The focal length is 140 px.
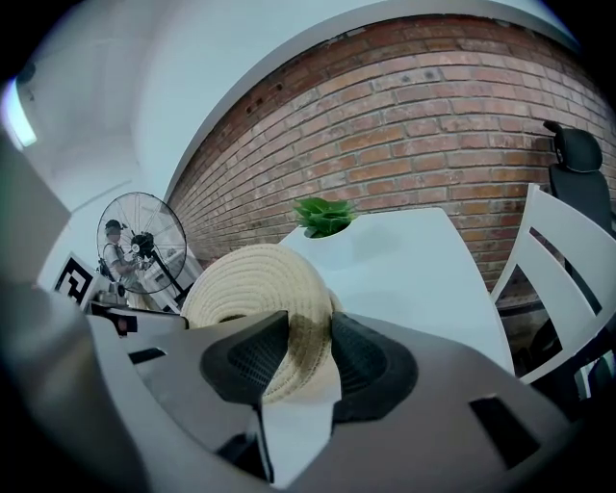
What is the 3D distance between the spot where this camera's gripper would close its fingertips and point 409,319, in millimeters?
171

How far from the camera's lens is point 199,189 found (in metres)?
1.034

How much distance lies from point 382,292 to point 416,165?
0.455m

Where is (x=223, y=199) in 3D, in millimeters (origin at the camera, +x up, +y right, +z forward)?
(321, -615, 945)

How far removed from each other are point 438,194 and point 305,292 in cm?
58.4

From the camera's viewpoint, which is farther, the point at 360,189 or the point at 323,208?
the point at 360,189

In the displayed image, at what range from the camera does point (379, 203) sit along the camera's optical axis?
52.4 cm

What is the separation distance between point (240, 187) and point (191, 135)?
45.3 cm

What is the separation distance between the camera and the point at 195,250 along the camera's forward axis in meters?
1.927

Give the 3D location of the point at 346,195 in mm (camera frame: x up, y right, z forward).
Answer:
(197, 152, 570)

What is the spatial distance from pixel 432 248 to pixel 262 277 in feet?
1.127

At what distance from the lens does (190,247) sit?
204.0cm

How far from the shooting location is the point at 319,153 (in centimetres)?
52.3

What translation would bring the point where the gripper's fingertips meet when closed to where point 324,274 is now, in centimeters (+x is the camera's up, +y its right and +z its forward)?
(-1.7, 4.4, 21.8)

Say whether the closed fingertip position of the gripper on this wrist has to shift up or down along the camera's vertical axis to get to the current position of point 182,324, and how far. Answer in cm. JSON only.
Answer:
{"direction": "down", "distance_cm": 5.0}

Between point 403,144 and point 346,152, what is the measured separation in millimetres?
205

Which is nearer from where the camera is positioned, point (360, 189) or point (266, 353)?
point (266, 353)

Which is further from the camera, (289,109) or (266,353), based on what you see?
(289,109)

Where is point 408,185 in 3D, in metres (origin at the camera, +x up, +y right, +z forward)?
(0.210, 0.356, 0.440)

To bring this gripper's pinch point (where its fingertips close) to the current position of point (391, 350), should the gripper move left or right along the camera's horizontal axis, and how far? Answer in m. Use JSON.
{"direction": "right", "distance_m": 0.045}

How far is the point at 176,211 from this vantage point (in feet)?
5.169

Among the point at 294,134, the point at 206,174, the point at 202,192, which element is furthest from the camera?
the point at 202,192

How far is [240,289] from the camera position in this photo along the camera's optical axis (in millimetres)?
144

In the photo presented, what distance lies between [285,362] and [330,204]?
10.76 inches

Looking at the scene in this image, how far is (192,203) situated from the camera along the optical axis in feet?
3.990

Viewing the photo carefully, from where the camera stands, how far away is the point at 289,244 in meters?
0.546

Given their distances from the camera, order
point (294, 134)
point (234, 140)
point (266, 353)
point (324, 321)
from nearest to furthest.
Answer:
point (266, 353) < point (324, 321) < point (294, 134) < point (234, 140)
